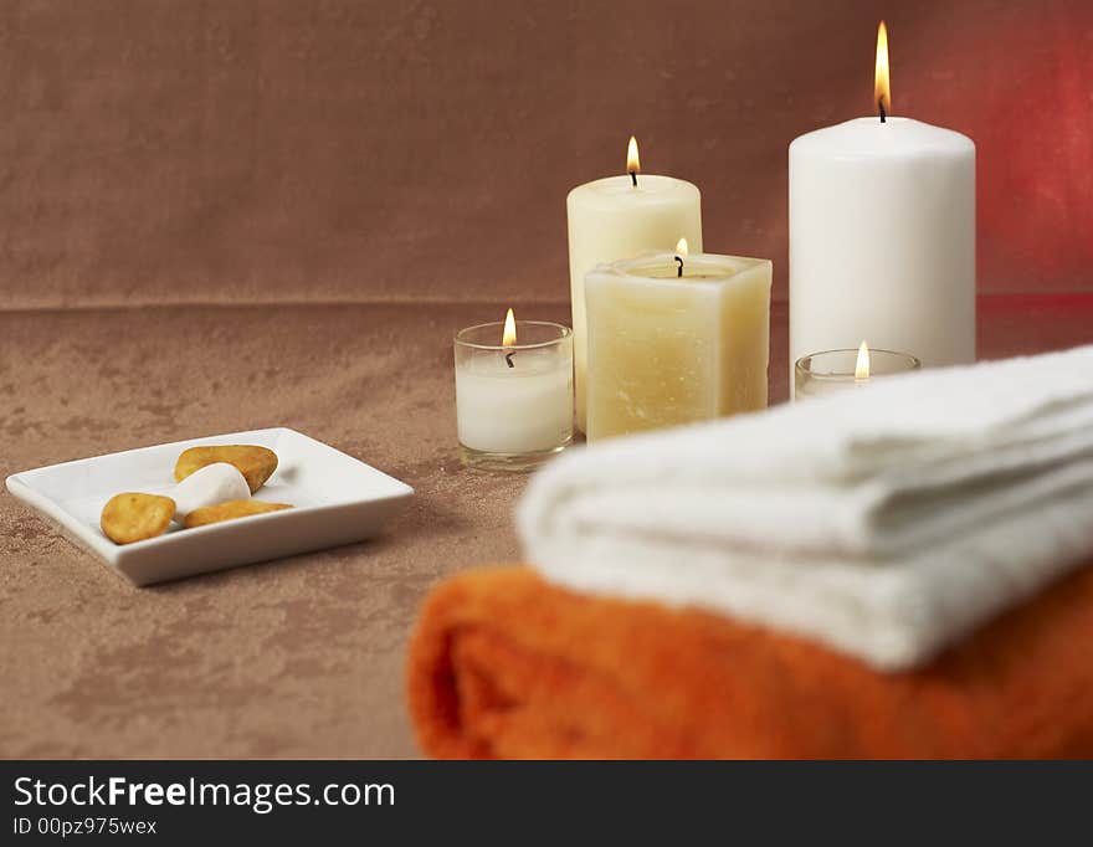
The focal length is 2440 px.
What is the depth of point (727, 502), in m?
0.693
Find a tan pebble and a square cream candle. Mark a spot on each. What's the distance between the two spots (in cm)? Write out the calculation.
Tan pebble: pixel (231, 512), depth: about 92.3 cm
Square cream candle: pixel (675, 340), depth: about 98.7 cm
Difference across the image: about 18.4 cm
Depth difference = 98.7 - 92.3 = 6.4 cm
Straight-line distance = sqrt(difference across the image^2 + depth difference^2) = sqrt(18.4^2 + 6.4^2) = 19.5 cm
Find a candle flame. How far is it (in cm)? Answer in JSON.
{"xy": [882, 73], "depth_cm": 105.2}
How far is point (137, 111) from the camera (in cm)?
137.2
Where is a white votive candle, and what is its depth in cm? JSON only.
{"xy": [513, 393], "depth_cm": 102.6}
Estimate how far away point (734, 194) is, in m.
1.359
